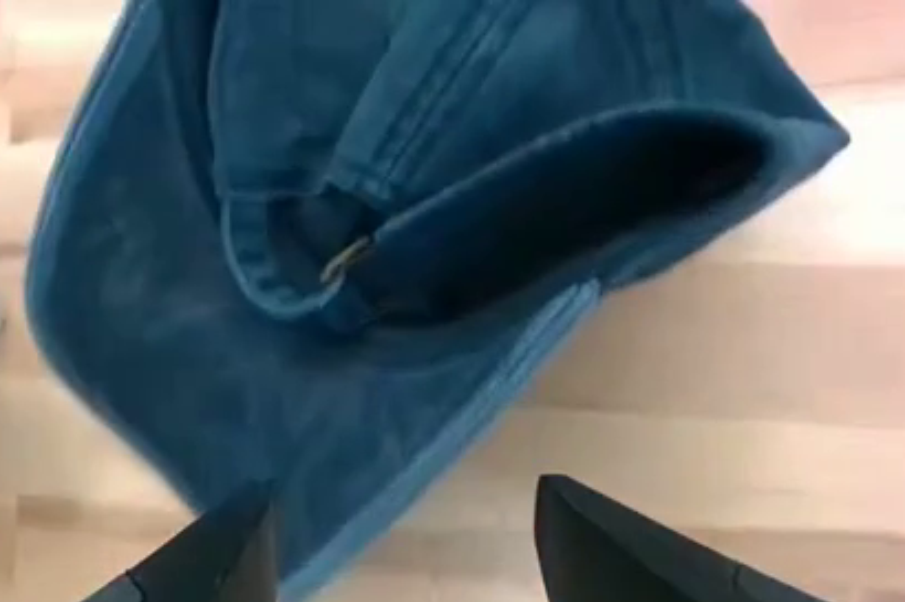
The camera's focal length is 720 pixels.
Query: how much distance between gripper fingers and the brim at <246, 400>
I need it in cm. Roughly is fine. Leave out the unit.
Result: 13
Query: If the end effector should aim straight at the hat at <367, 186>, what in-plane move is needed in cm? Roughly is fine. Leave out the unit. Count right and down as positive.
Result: -1, -4
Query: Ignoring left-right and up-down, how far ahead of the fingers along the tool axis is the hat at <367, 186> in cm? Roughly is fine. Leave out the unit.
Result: 11
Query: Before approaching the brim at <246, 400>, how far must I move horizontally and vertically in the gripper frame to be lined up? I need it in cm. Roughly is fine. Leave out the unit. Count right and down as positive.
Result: -5, 3
